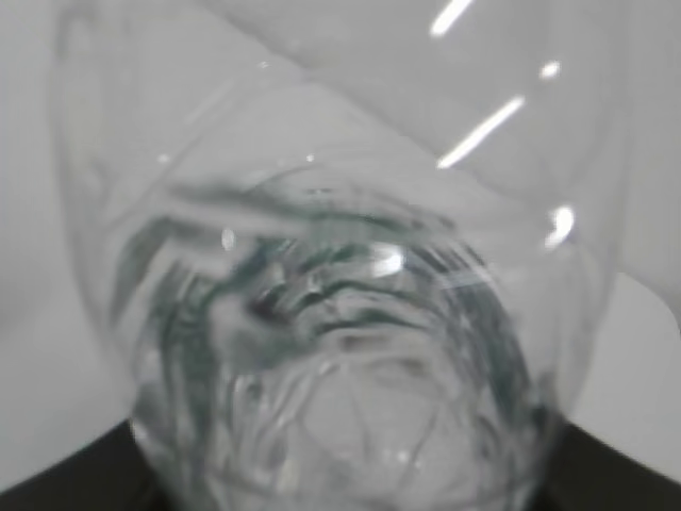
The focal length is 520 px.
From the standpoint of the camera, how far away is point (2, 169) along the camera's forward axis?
0.882ft

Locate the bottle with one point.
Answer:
[341,318]

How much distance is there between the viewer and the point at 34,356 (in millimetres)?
220

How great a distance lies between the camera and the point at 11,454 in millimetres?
195

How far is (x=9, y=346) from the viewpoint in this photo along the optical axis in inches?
8.57

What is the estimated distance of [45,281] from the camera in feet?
0.804

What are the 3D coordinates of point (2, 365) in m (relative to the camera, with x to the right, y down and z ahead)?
(-0.137, 0.052, 0.212)

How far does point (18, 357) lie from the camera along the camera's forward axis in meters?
0.217

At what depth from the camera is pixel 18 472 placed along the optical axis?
19.3 centimetres

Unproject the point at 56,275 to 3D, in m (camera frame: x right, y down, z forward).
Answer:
(-0.136, 0.019, 0.250)

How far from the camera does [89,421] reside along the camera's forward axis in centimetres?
21.6

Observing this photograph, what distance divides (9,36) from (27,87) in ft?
0.150
